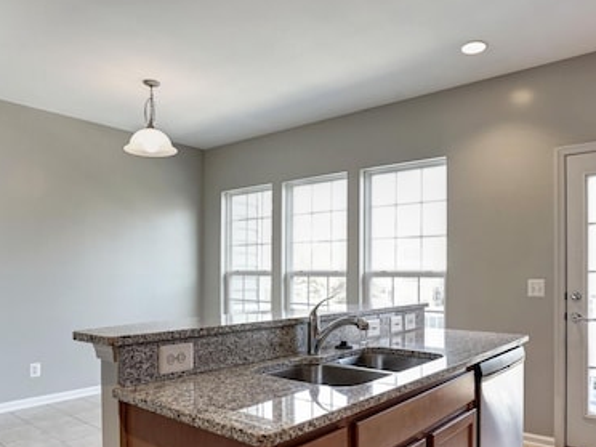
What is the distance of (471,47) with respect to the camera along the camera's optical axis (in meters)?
3.11

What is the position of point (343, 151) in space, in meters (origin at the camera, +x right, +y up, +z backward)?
(0.44, 0.65, -4.48)

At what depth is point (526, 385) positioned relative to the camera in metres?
3.16

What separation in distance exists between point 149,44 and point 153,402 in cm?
258

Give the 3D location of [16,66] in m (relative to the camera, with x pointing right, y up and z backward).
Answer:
(-1.97, 1.09, -3.63)

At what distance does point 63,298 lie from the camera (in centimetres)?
458

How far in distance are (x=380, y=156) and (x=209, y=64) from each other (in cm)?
160

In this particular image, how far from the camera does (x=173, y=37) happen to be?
3.13m

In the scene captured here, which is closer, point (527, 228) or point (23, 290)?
point (527, 228)

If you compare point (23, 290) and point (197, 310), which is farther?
point (197, 310)

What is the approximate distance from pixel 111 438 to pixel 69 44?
2.68 metres

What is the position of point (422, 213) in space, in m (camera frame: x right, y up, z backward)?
(1.06, 0.07, -4.02)

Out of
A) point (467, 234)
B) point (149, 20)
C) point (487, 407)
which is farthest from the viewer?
point (467, 234)

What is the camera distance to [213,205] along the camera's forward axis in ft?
18.8

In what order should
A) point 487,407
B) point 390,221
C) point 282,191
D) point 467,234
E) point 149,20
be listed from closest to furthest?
point 487,407, point 149,20, point 467,234, point 390,221, point 282,191

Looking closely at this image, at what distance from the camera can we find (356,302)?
14.3ft

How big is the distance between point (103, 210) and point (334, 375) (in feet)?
12.5

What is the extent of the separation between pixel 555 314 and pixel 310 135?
276 cm

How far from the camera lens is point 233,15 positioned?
2858 mm

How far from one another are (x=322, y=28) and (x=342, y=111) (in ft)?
4.86

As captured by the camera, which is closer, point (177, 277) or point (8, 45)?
point (8, 45)

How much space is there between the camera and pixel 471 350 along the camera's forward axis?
6.76ft

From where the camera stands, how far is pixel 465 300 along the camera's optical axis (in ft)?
11.6
